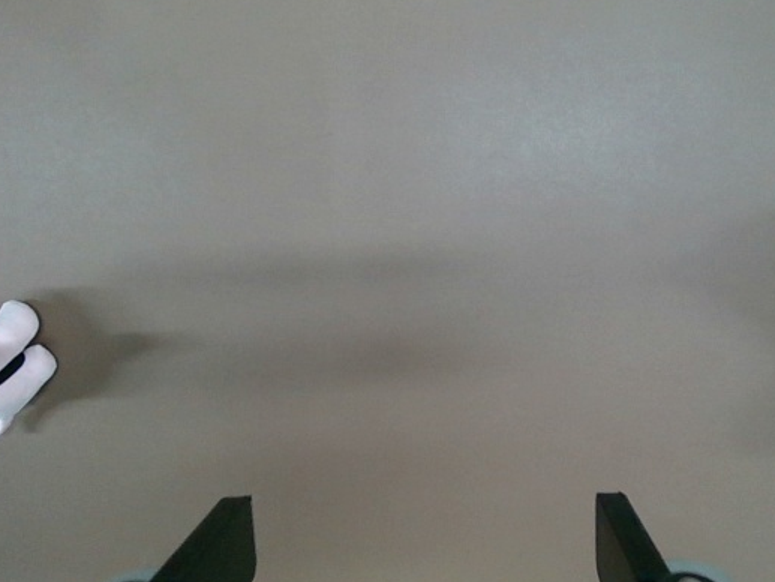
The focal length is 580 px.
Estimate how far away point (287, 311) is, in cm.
61.7
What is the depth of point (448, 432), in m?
0.640
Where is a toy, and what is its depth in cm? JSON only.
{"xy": [15, 372], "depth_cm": 57.9}
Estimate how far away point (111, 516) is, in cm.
65.9
